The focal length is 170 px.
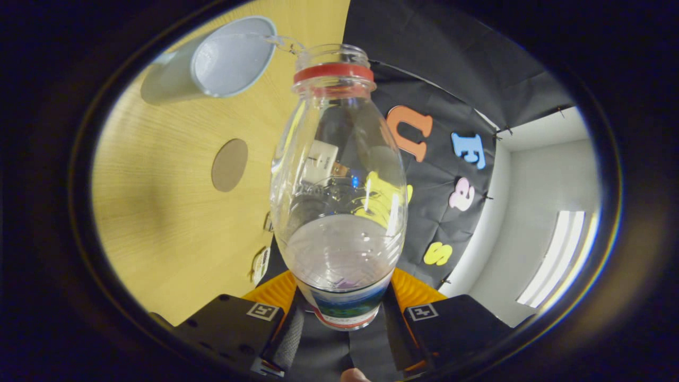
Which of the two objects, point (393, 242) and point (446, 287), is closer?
point (393, 242)

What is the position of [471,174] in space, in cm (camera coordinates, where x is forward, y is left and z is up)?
(106.0, -97.3, 20.4)

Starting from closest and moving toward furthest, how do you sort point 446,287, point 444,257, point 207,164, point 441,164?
point 207,164, point 441,164, point 444,257, point 446,287

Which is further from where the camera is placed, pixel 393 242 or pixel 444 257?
pixel 444 257

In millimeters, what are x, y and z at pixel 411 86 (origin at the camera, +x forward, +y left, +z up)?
(812, -422, 800)

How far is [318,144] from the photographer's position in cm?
6.1

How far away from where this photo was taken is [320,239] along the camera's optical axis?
0.07 m

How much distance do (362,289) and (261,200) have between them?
1.454ft

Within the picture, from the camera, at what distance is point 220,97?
0.08 meters

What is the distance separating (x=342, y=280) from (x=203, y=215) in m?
0.28

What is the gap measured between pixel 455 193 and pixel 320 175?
125.5 cm

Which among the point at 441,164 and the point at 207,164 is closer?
the point at 207,164

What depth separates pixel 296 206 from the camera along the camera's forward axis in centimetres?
6.7

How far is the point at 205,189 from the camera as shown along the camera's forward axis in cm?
21.6

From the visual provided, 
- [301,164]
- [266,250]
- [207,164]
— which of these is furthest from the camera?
[266,250]

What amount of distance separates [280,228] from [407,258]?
112.2 centimetres

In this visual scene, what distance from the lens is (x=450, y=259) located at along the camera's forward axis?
114.8 centimetres

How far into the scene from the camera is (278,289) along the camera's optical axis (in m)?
0.09

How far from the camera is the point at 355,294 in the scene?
0.08m

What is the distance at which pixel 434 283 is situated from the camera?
1156mm

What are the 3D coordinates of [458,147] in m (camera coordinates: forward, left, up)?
(0.995, -0.809, 0.405)

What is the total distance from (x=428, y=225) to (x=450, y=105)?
983mm

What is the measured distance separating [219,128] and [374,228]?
28.0cm
